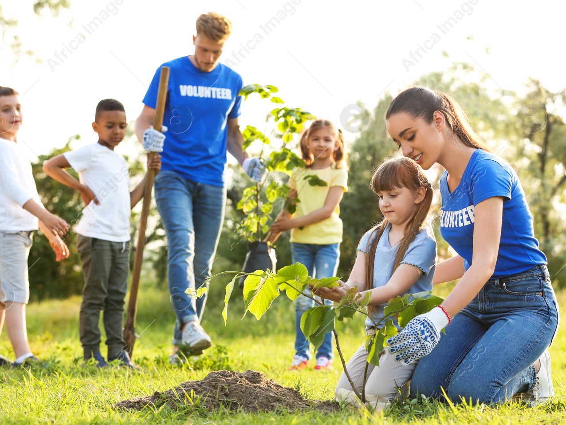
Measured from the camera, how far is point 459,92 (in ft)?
41.5

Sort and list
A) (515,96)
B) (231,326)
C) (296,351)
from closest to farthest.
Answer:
(296,351), (231,326), (515,96)

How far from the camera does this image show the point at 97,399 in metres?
2.65

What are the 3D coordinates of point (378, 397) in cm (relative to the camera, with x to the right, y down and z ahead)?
(44, 85, 262)

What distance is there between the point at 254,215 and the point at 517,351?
2.22 meters

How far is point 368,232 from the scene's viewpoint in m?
3.19

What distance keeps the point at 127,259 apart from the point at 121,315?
0.42m

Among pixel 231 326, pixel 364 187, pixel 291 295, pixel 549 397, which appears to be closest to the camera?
pixel 291 295

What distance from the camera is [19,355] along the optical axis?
3938mm

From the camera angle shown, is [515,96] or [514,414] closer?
[514,414]

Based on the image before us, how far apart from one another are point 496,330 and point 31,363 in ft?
9.49

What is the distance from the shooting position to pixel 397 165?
2902mm

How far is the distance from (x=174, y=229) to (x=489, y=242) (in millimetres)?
2240

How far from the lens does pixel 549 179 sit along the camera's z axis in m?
13.4

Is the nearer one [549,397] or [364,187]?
[549,397]

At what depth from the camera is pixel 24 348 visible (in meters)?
3.95

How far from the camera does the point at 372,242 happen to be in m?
3.05

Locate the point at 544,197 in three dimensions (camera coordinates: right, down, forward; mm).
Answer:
(5819, -329, 12795)

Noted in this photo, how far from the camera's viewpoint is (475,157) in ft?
9.34

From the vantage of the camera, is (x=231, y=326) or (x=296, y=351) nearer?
(x=296, y=351)

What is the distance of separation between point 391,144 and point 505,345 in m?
8.06

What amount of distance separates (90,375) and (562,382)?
2.84 meters

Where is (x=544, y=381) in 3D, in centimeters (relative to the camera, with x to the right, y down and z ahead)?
(133, 86, 293)
